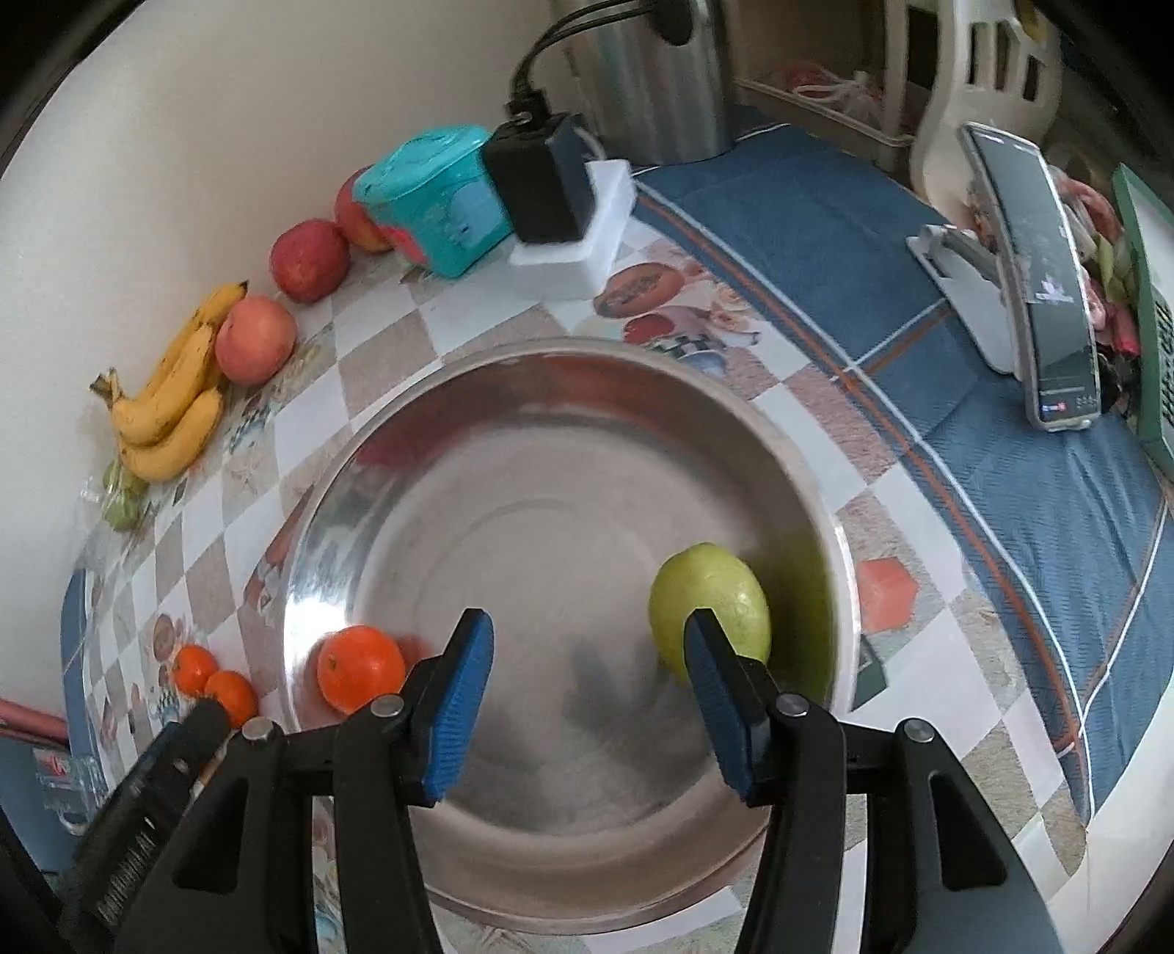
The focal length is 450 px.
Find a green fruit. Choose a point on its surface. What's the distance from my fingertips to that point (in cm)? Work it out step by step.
Where the fingertips would meet: pixel (588, 628), depth ≈ 12.9 cm
Green fruit: pixel (703, 577), depth ≈ 13.9 cm
Forward = object depth − fingertip depth = 13.9 − 12.9 = 1.0 cm
Right of the fingertips ≈ 3.7 cm
Down from the fingertips ≈ -1.3 cm
Distance = √(forward² + right² + down²) = √(1.0² + 3.7² + (-1.3)²) = 4.0 cm
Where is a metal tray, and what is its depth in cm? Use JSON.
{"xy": [532, 485], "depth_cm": 19.6}
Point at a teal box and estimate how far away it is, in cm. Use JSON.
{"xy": [430, 194], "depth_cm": 20.3}
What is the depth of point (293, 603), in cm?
17.3
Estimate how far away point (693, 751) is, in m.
0.144
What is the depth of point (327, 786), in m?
0.061
